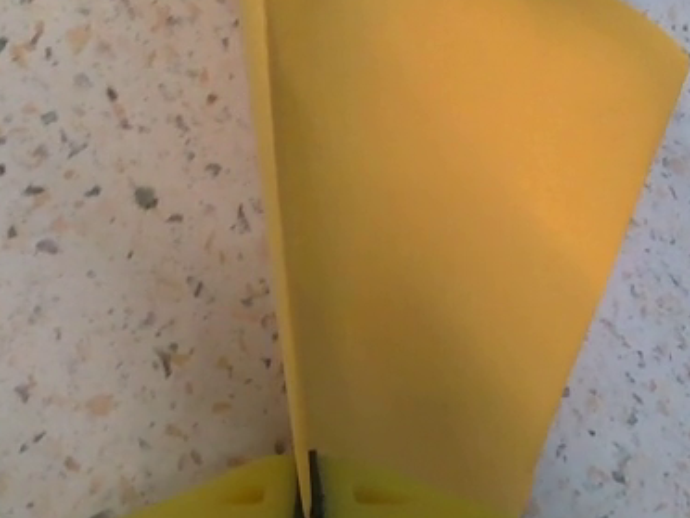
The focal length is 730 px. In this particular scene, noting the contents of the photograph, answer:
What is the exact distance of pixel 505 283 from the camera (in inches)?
5.39

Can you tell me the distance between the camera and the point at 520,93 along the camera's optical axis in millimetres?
151

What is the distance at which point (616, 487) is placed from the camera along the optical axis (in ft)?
0.449

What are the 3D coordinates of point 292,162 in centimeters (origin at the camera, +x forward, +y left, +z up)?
(12.2, 0.9, 1.6)

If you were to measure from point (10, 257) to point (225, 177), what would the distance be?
3.5 cm

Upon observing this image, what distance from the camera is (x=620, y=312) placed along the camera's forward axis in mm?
149

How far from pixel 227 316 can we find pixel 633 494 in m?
0.084

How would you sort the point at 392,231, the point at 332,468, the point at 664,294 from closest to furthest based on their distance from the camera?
1. the point at 332,468
2. the point at 392,231
3. the point at 664,294

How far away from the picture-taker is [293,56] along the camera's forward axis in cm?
12.6

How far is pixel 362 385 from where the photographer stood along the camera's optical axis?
11.9cm

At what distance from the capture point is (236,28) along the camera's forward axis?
12.3 centimetres

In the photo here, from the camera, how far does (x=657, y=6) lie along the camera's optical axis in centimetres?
18.6

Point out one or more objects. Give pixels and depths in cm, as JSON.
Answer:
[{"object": "paper", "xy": [444, 199], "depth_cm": 13.5}]

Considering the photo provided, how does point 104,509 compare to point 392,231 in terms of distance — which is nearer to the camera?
point 104,509

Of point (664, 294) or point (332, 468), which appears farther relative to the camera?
point (664, 294)

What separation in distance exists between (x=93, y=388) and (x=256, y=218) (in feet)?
0.119

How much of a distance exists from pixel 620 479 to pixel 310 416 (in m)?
0.063

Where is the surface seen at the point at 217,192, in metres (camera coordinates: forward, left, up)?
(0.113, 0.020, 0.011)
